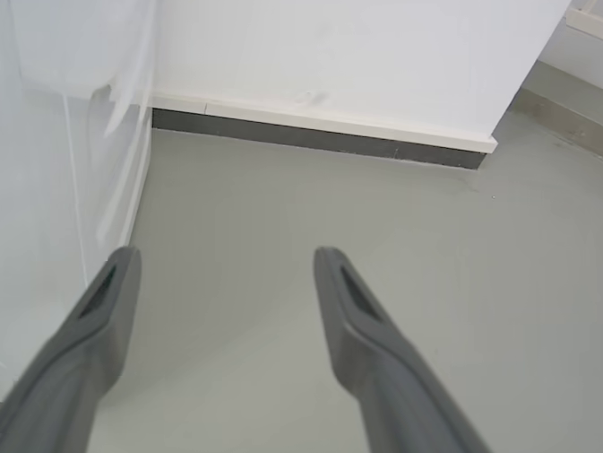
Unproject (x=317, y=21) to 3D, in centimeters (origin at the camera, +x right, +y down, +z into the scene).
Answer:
(2.5, -34.9, 77.6)

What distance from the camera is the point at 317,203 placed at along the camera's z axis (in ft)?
2.67

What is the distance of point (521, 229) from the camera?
2.977 feet

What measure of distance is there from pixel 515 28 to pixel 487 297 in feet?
1.52

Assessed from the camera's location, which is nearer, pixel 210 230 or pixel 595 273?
pixel 210 230

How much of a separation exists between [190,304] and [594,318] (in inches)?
25.07

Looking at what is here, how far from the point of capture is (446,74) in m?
0.88

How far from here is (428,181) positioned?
3.118ft

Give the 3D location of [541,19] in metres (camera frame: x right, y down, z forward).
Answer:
(0.403, -0.352, 0.828)

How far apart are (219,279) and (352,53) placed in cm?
47.7

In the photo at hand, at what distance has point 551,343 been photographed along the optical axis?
709 mm

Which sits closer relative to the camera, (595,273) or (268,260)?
(268,260)

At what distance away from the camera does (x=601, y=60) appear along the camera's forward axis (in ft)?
4.53

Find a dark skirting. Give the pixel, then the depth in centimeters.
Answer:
(320, 135), 92.3 centimeters

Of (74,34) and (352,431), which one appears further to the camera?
(352,431)

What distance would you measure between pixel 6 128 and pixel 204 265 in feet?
1.51

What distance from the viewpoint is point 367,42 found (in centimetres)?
81.2

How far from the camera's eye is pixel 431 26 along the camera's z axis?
0.81 metres
